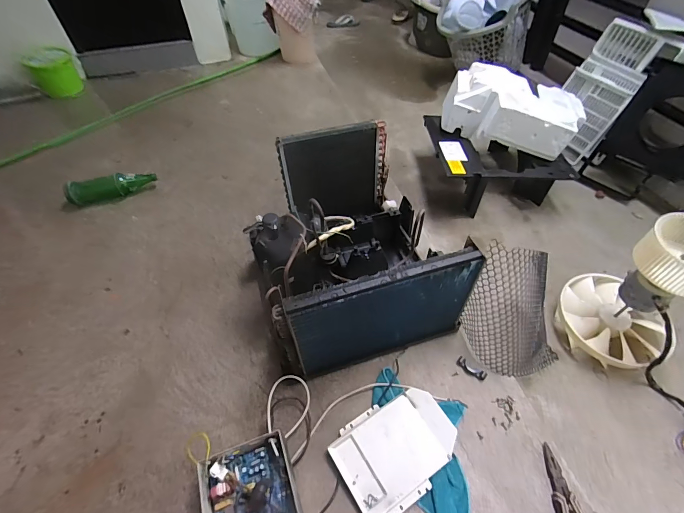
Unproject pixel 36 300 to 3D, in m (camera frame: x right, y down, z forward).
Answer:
(-0.843, 0.124, 0.993)

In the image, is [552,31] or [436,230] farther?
[552,31]

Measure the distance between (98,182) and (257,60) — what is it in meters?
1.249

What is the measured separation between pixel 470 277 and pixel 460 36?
155.4 centimetres

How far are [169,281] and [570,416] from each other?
1119 mm

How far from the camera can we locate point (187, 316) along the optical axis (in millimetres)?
951

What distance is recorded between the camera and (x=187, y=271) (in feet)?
3.436

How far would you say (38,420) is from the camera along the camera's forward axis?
0.779 metres

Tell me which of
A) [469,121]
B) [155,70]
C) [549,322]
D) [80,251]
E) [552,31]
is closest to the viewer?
[549,322]

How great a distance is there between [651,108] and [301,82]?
1505 mm

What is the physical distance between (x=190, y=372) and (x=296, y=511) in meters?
0.410

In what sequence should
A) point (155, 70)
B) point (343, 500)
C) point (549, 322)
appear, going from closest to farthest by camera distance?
point (343, 500) → point (549, 322) → point (155, 70)

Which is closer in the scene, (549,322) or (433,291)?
(433,291)

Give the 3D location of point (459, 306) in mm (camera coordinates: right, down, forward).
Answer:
(264, 112, 777)

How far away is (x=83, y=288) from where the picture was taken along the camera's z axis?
1.019 meters

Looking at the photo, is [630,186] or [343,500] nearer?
[343,500]

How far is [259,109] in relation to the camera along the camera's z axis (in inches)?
65.50

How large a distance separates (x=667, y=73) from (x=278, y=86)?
159.8cm

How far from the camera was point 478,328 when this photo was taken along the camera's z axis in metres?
0.781

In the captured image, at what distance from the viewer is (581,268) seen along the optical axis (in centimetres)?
110.7

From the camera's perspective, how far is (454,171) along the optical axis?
1.179m

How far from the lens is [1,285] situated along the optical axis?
3.382 feet

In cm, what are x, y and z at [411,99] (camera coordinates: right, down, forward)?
(38.2, -86.0, 195.0)
